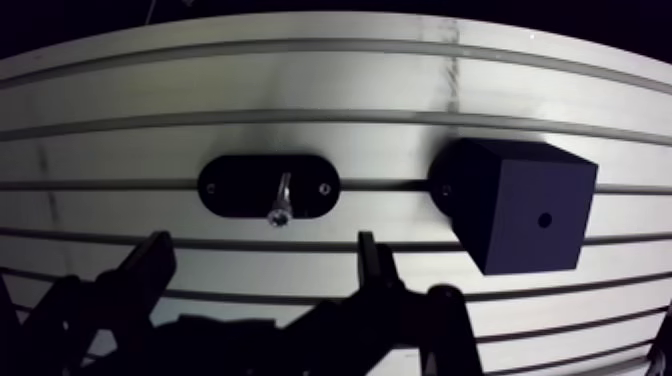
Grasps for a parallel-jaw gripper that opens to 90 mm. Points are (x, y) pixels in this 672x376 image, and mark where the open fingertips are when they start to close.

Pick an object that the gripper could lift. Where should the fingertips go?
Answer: [[282, 241], [285, 150]]

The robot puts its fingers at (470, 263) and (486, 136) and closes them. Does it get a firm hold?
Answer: Yes

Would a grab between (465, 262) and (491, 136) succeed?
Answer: Yes

